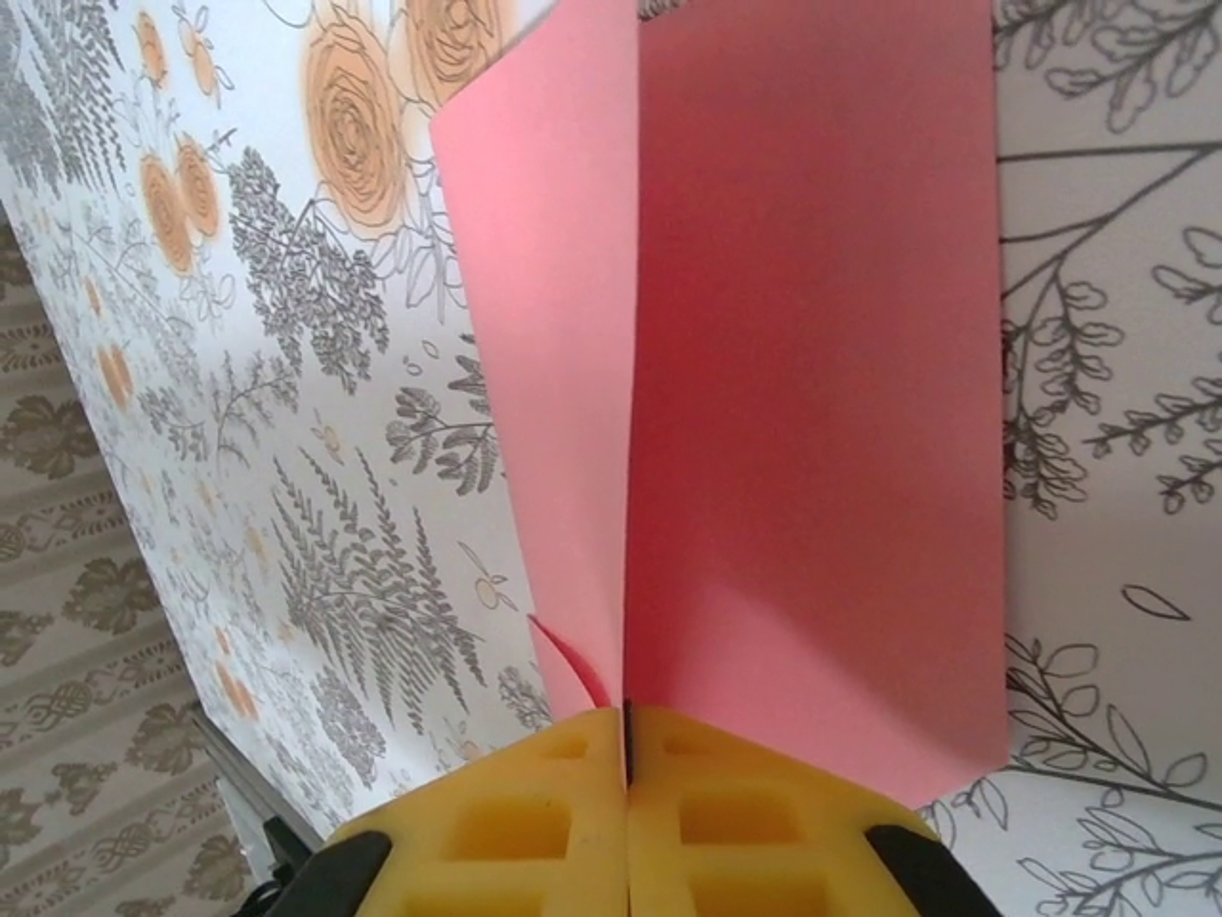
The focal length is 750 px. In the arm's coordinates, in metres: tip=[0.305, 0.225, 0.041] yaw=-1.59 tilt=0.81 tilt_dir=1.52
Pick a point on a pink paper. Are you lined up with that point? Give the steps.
Pink paper: pixel (816, 495)
Where the gripper would land if it went straight down: (766, 638)
Offset right in the image ≈ 0.005 m
Offset up in the image ≈ 0.026 m
Image right, in the arm's axes = (cos(yaw), sin(yaw)) = (cos(-1.59), sin(-1.59)) = (-0.019, -1.000)
Image up, in the arm's axes = (-sin(yaw), cos(yaw)) = (1.000, -0.019)
Move = offset right × image right + offset up × image up = 0.005 × (-0.019, -1.000) + 0.026 × (1.000, -0.019) = (0.026, -0.005) m
Target = tip + move = (0.305, 0.225) + (0.026, -0.005) = (0.331, 0.220) m
Distance to move = √(0.026² + (-0.005)²) = 0.026 m
Lined up (within 0.02 m)? 0.026 ≥ 0.02, so no
